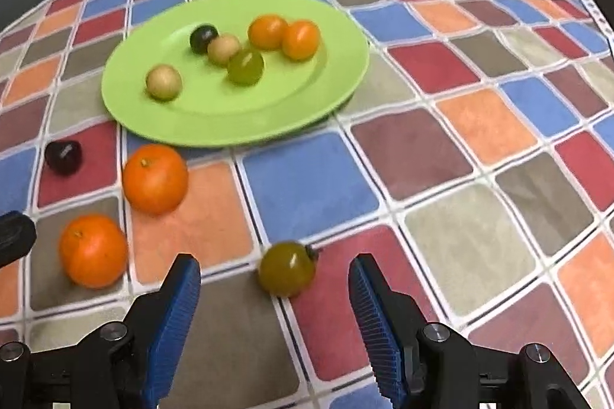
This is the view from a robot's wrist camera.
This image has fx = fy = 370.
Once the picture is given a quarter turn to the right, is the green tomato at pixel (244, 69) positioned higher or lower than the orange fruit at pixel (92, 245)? lower
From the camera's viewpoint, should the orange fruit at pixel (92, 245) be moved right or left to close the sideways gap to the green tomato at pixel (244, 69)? right
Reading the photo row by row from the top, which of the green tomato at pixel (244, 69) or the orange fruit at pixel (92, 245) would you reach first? the green tomato
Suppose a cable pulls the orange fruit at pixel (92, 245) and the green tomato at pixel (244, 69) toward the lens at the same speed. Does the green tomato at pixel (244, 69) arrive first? no
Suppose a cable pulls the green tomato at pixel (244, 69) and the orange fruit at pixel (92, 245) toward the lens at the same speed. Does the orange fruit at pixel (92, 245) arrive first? yes
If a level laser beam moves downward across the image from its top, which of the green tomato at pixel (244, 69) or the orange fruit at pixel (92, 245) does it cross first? the green tomato
